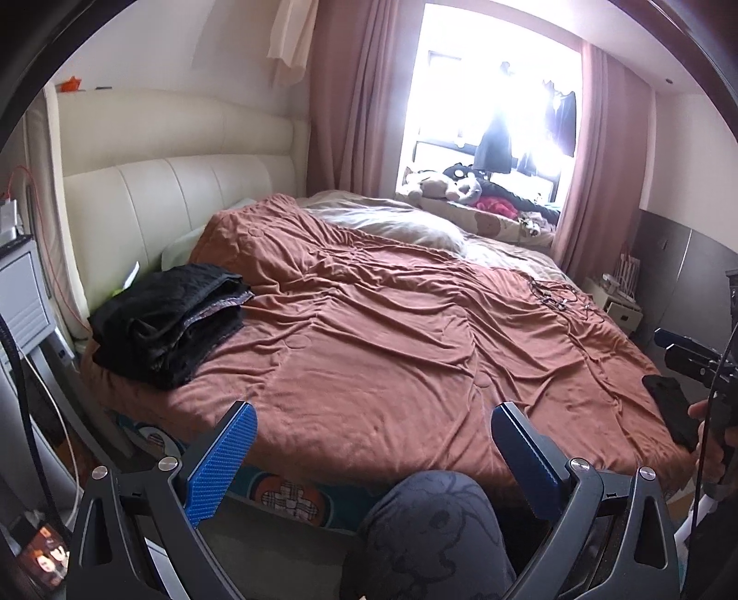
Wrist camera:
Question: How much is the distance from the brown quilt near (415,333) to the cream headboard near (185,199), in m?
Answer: 0.832 metres.

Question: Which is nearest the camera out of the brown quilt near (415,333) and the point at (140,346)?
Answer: The point at (140,346).

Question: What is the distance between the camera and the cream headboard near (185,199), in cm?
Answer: 72.7 centimetres.

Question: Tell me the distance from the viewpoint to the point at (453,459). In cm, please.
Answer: 36.3 centimetres.

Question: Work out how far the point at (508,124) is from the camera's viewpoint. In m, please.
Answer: 1.586 metres.

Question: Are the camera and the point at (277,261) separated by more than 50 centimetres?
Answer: Yes.

